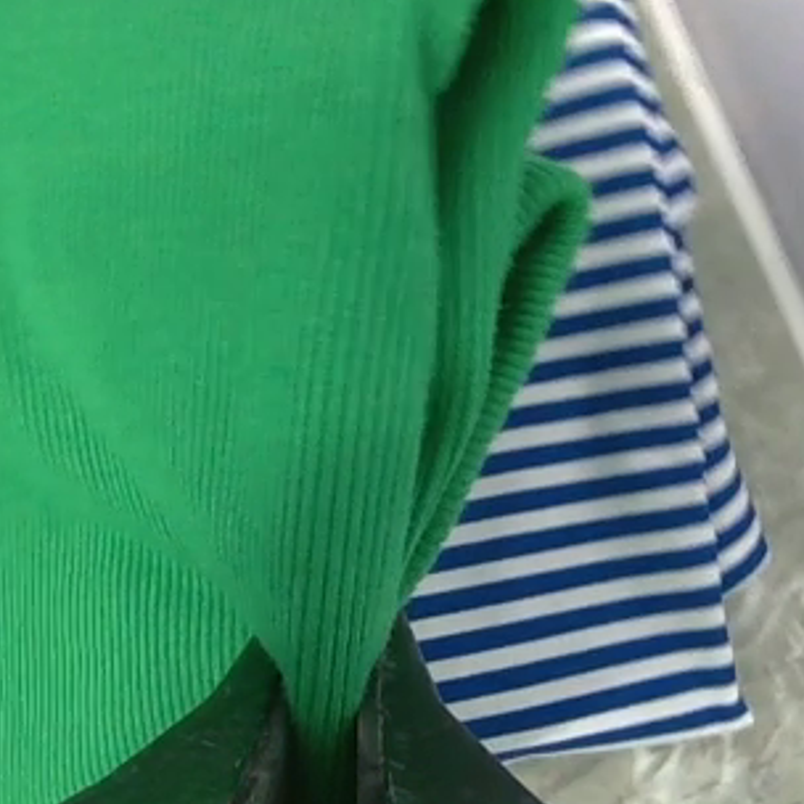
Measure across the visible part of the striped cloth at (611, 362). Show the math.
Real size: about 16.7 cm
Edge pixels: (568, 751), (646, 59)
Size in pixels = sqrt((646 - 568)^2 + (751 - 59)^2) = 696 px
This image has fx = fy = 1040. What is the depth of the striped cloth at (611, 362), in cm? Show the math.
Distance from the camera = focal length * real size / size in pixels = 1040 * 16.7 / 696 = 25.0 cm
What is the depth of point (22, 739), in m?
0.162
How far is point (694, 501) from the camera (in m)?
0.252
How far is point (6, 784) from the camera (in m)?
0.164
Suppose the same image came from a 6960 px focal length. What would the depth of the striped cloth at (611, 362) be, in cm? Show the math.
Distance from the camera = focal length * real size / size in pixels = 6960 * 16.7 / 696 = 167.0 cm
